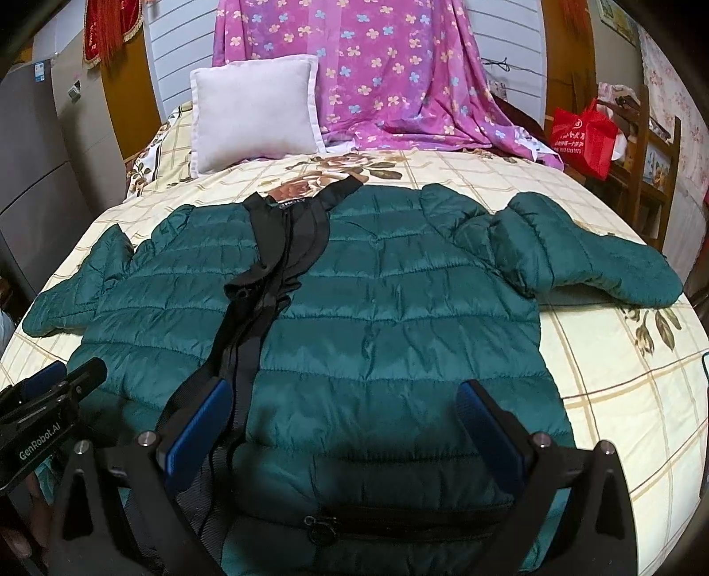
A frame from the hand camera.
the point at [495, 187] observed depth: 15.7 in.
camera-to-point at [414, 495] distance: 4.1 in.
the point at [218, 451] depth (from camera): 4.9 in.
